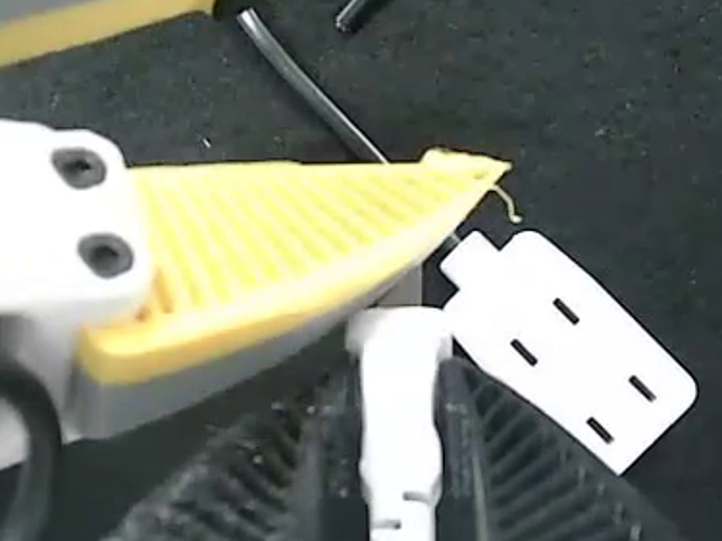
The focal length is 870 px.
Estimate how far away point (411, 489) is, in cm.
11.4
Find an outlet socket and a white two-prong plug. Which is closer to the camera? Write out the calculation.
Outlet socket: pixel (568, 347), depth ≈ 17.5 cm
White two-prong plug: pixel (399, 474), depth ≈ 11.5 cm
Compare the depths: 11.5 < 17.5
Closer to the camera: white two-prong plug
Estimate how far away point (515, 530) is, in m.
0.093
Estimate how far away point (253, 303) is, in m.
0.092
